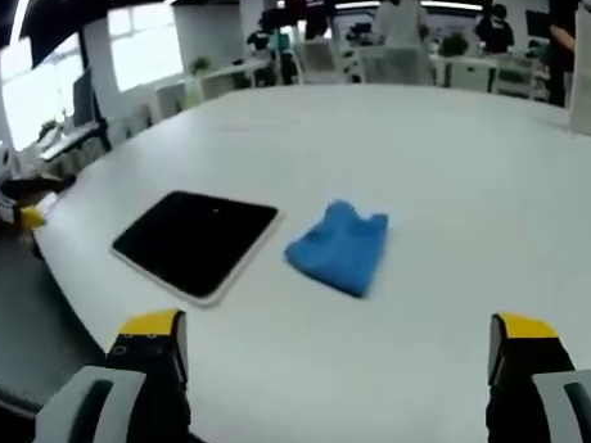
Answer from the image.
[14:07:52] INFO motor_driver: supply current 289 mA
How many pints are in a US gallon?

8 pints

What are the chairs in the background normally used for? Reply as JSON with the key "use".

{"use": "sitting"}

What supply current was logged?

289 mA

Guess how far the white table at pixel (440,138) is from the lens. Round it.

Roughly 48 cm.

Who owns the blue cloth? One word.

Unknown

depth from camera for the point at (555,156)
Round it.

Roughly 36 cm.

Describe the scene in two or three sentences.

A blue cloth and a flat black panel with a pale edge lie on a large white table. Two black, yellow and grey gripper parts show at the bottom corners. Behind the table is a bright office with windows, desks, chairs and a few people.

